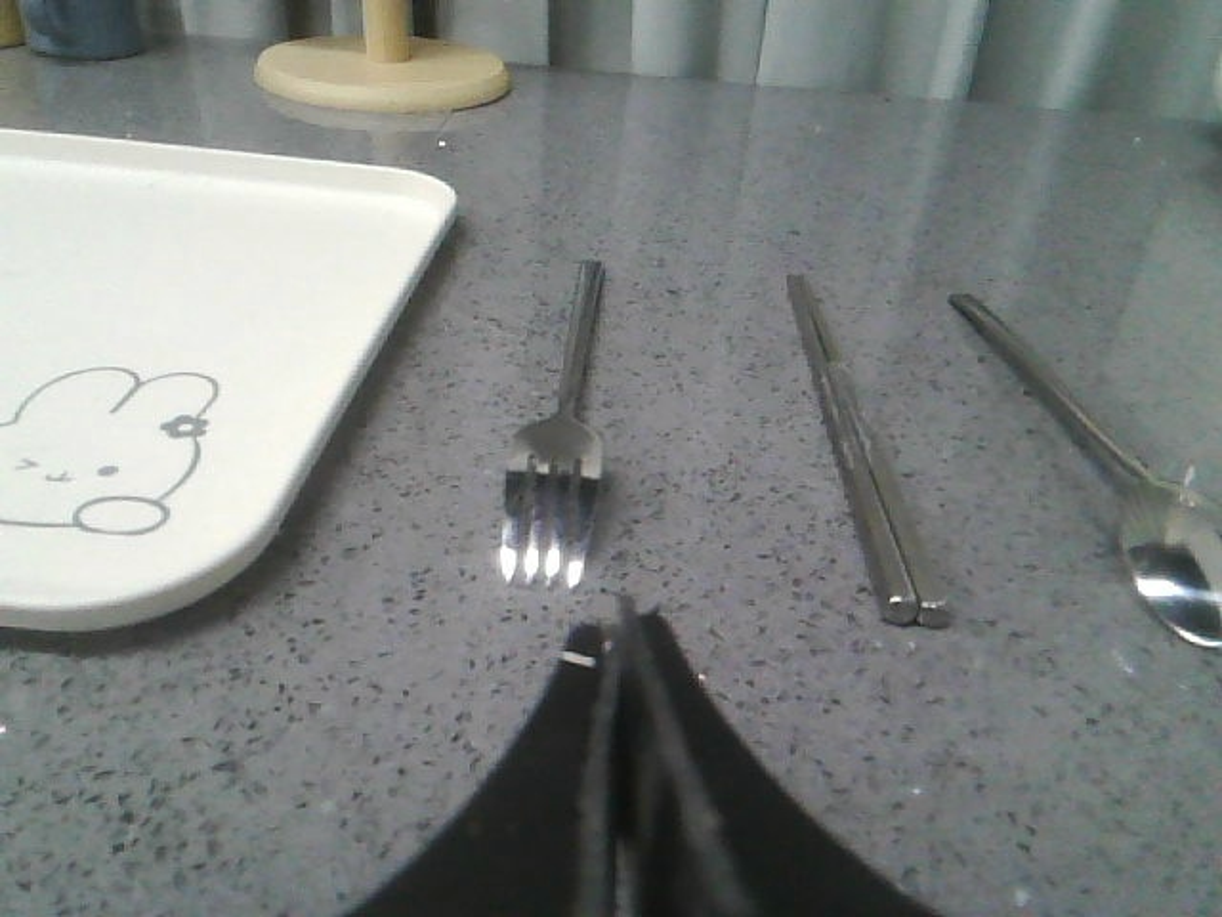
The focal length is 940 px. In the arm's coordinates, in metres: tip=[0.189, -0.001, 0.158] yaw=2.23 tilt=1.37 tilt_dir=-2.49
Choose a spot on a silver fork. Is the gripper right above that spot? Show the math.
Silver fork: pixel (558, 440)
Going straight down, the gripper lands: below the image
Gap right in the image ≈ -0.013 m
Gap up in the image ≈ 0.117 m
Image right, in the arm's axes = (cos(yaw), sin(yaw)) = (cos(2.23), sin(2.23)) = (-0.612, 0.790)
Image up, in the arm's axes = (-sin(yaw), cos(yaw)) = (-0.790, -0.612)
Move = gap right * image right + gap up * image up = -0.013 * (-0.612, 0.790) + 0.117 * (-0.790, -0.612) = (-0.084, -0.082) m
New position = tip + move = (0.189, -0.001) + (-0.084, -0.082) = (0.105, -0.083) m
Length of the move = sqrt((-0.084)^2 + (-0.082)^2) = 0.117 m
Lined up (within 0.02 m)? 0.117 >= 0.02, so no
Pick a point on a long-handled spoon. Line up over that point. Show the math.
Long-handled spoon: pixel (1169, 554)
Going straight down, the gripper lands: below the image
Gap right in the image ≈ 0.139 m
Gap up in the image ≈ 0.103 m
Image right, in the arm's axes = (cos(yaw), sin(yaw)) = (cos(2.23), sin(2.23)) = (-0.612, 0.790)
Image up, in the arm's axes = (-sin(yaw), cos(yaw)) = (-0.790, -0.612)
Move = gap right * image right + gap up * image up = 0.139 * (-0.612, 0.790) + 0.103 * (-0.790, -0.612) = (-0.166, 0.047) m
New position = tip + move = (0.189, -0.001) + (-0.166, 0.047) = (0.023, 0.046) m
Length of the move = sqrt((-0.166)^2 + 0.047^2) = 0.173 m
Lined up to begin with (within 0.02 m)? 0.173 >= 0.02, so no
